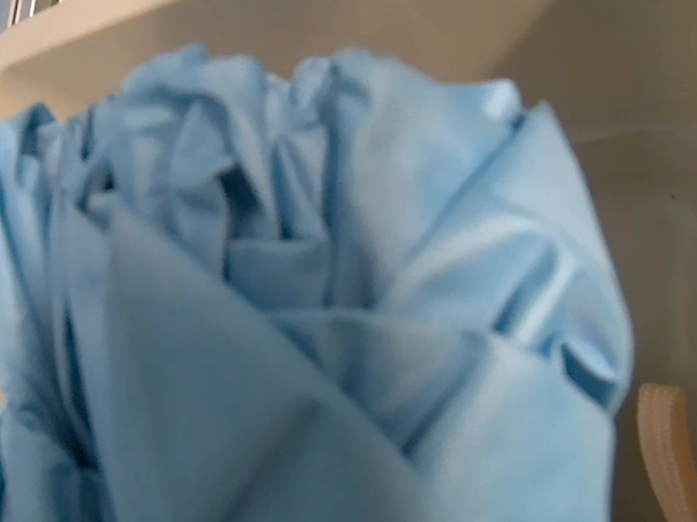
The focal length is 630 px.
Q1. So is the spot at [19, 287] further from the camera than 160 mm, would you say? Answer yes or no.
A1. No

Q2. So is the spot at [385, 9] further from the camera than 78 mm, would you say? Answer yes or no.
A2. Yes

Q3. So is the spot at [439, 122] further from the camera than 100 mm, would you say? Answer yes or no.
A3. No

Q4. So is the spot at [74, 68] further from the camera than 100 mm, would you say? Answer yes or no.
A4. Yes

Q5. So is the spot at [256, 74] further from the camera than 40 mm, would you say? Answer yes or no.
A5. Yes

Q6. So is the spot at [461, 156] further from the camera than 200 mm, would you say? Answer yes or no.
A6. No

Q7. What's the depth to the spot at [457, 29]? [millimetres]
A7. As far as I can tell, the spot at [457, 29] is 127 mm from the camera.

